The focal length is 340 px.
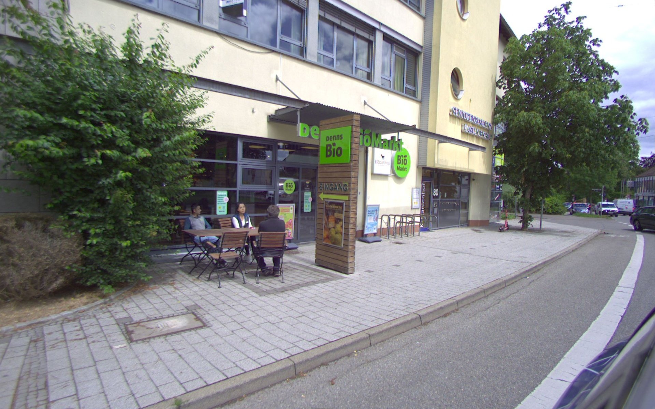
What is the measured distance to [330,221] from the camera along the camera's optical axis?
6.85 metres

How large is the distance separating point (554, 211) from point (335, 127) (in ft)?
122

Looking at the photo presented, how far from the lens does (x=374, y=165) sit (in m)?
11.8

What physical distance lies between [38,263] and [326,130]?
197 inches

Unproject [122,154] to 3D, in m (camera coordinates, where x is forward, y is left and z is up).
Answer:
(4.37, 2.59, 0.58)

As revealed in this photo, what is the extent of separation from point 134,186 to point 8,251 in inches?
60.6

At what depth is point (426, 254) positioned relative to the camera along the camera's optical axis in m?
8.81

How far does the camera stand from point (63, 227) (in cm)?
425

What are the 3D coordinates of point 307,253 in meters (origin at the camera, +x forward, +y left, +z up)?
(8.49, 0.40, -1.27)

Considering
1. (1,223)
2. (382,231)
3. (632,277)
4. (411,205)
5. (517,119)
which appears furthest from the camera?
(517,119)

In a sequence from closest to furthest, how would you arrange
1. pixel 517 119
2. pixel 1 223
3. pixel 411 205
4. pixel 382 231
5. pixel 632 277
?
pixel 1 223
pixel 632 277
pixel 382 231
pixel 411 205
pixel 517 119

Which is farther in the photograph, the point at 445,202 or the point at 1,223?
the point at 445,202

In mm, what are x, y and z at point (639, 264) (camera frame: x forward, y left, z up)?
(8489, -7923, -1542)

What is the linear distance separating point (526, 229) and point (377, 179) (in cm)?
962

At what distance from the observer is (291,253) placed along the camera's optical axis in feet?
27.6

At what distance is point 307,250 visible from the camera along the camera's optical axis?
29.4 ft

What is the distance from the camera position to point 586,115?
16108 millimetres

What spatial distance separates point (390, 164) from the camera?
12.3m

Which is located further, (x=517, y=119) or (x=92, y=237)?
(x=517, y=119)

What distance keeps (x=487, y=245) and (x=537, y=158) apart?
9.06 meters

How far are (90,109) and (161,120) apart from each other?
92 cm

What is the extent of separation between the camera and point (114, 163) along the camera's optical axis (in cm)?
457

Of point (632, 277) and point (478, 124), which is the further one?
point (478, 124)
